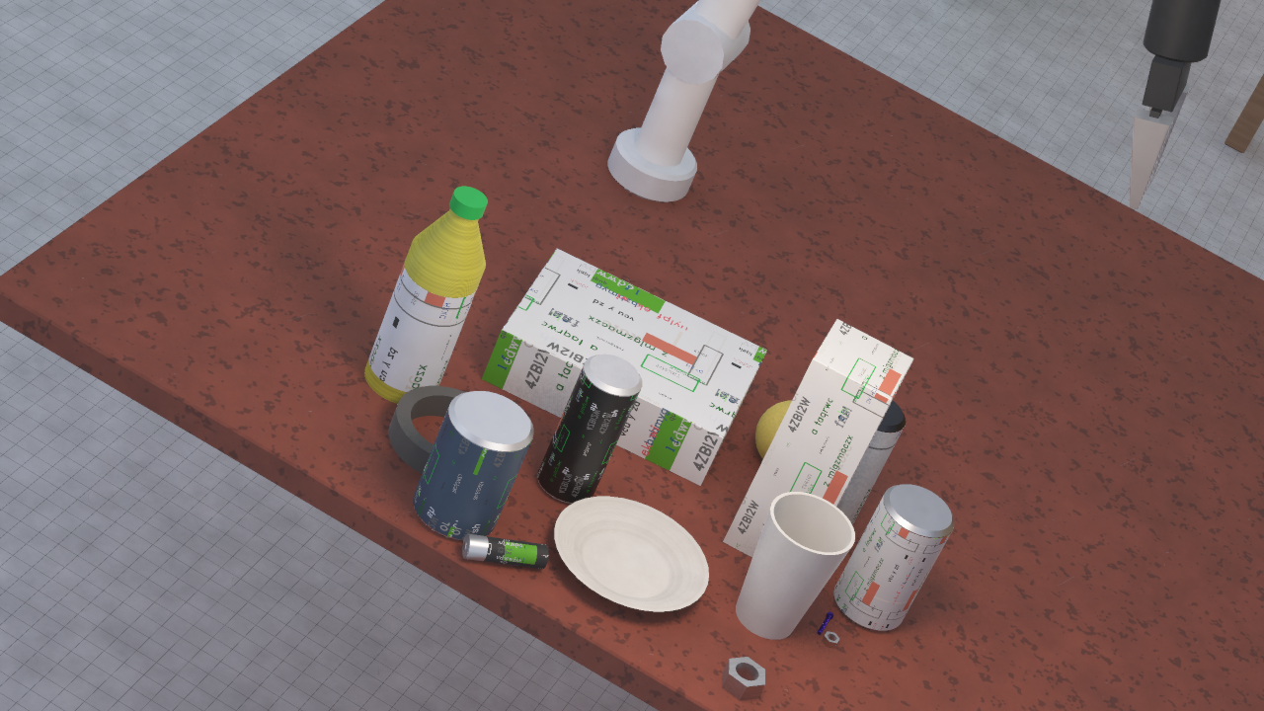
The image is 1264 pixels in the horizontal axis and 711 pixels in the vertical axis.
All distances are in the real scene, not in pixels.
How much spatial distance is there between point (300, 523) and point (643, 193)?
685 millimetres

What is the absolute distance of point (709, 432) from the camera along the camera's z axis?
2.44m

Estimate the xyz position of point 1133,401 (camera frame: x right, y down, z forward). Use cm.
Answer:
(51.8, 4.7, 284.1)

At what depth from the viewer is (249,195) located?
2588mm

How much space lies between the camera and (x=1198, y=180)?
470.0 cm

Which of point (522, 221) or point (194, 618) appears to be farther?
point (194, 618)

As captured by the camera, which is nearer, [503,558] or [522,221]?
[503,558]

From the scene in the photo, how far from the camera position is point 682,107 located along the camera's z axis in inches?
109.15

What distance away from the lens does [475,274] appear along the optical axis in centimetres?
235.1

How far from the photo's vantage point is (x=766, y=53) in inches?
124.14

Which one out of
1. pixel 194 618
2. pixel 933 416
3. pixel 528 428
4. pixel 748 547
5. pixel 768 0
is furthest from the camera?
pixel 768 0

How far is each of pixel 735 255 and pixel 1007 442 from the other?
0.34 m

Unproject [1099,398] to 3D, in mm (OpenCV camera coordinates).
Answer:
(481, 44, 2823)

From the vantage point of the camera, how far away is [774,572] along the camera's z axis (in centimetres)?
229.7

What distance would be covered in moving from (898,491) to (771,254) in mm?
518

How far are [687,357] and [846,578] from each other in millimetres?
267

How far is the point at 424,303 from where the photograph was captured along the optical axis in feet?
7.73
